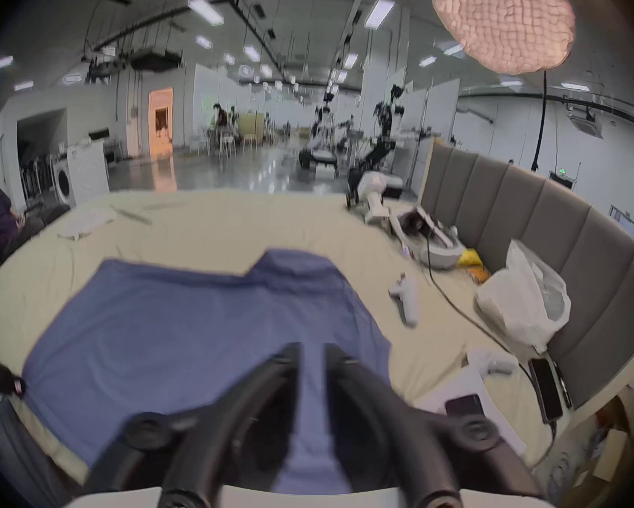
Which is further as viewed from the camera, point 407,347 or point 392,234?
point 392,234

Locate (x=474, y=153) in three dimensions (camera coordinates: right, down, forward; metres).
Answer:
(0.594, -0.375, 0.615)

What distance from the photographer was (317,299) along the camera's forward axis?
421 mm

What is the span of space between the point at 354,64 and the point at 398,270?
756.5 centimetres

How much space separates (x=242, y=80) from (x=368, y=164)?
6.188 m

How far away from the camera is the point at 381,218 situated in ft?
2.488

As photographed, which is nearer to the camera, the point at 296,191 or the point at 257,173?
the point at 296,191

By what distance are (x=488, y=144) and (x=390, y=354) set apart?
30.750 feet

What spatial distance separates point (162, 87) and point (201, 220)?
761.9cm

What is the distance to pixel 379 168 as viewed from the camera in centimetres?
271.0

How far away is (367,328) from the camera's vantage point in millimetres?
369

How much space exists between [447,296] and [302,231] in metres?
0.445

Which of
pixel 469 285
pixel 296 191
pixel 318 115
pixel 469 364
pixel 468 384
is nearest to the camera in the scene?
pixel 468 384

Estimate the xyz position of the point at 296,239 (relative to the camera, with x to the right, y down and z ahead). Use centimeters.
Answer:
(-6.0, -4.1, 61.1)

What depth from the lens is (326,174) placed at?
3305 millimetres

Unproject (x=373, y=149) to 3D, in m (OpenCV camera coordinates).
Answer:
(0.687, -1.276, 2.389)

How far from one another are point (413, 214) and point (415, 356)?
19.56 inches

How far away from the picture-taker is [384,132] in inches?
87.92

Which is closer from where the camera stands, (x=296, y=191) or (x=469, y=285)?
(x=469, y=285)

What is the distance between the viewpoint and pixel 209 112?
17.885ft

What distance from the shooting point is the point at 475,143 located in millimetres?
6029

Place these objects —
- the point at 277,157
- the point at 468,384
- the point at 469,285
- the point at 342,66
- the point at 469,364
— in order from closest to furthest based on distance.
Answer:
the point at 468,384 < the point at 469,364 < the point at 469,285 < the point at 277,157 < the point at 342,66

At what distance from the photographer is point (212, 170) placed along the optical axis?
3465mm
